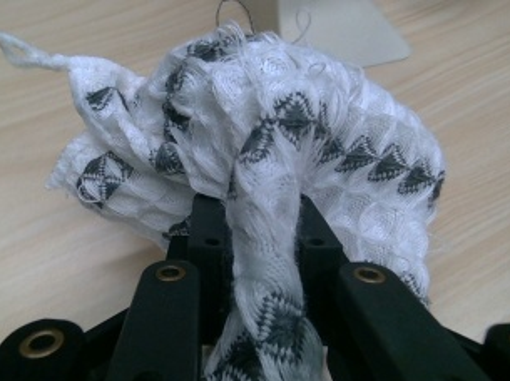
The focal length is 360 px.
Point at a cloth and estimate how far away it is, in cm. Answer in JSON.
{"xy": [256, 122], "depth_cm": 8.0}
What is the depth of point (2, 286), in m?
0.143
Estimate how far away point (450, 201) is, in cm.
16.8
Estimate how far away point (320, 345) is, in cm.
7.4
